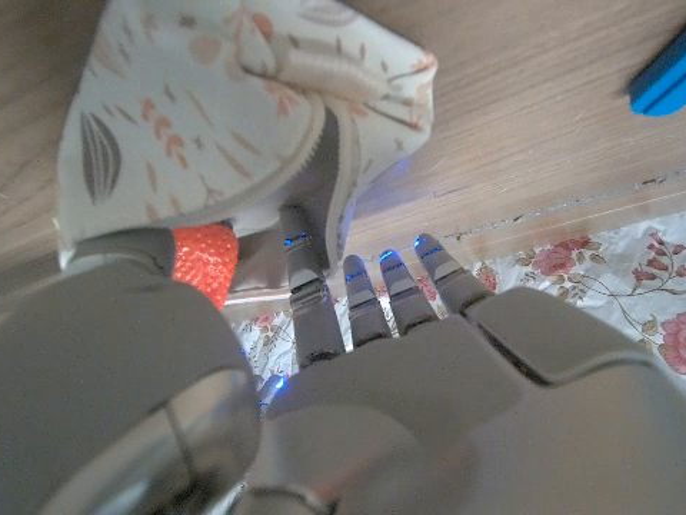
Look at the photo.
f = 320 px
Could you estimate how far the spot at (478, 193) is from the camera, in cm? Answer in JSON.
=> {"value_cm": 22.9}
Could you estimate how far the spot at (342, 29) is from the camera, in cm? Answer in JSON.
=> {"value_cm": 7.9}
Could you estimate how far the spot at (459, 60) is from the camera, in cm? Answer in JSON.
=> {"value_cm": 10.7}
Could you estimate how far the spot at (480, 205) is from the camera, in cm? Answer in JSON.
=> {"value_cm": 25.2}
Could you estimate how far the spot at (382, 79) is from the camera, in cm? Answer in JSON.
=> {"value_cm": 8.7}
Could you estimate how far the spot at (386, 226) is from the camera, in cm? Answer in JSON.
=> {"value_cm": 26.2}
